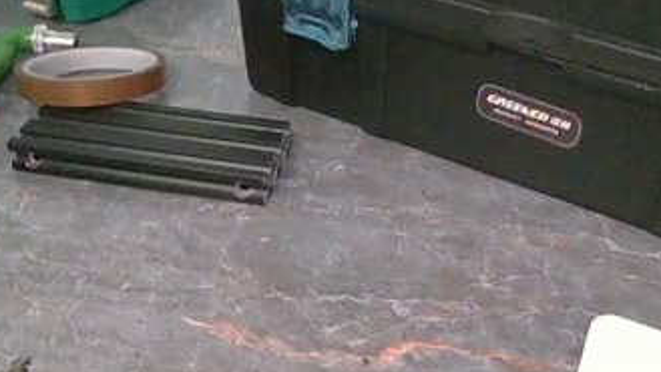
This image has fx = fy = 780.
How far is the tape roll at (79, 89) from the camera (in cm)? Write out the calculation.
Actual size ≈ 8.7 cm
Edges: (16, 85), (163, 69)
Size in the image = sqrt((163 - 16)^2 + (85 - 69)^2) = 148 px
Distance = focal length * actual size / size in the image = 780 * 8.7 / 148 = 45.9 cm
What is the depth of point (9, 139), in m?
0.444
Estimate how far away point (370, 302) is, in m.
0.380
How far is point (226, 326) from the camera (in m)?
0.363
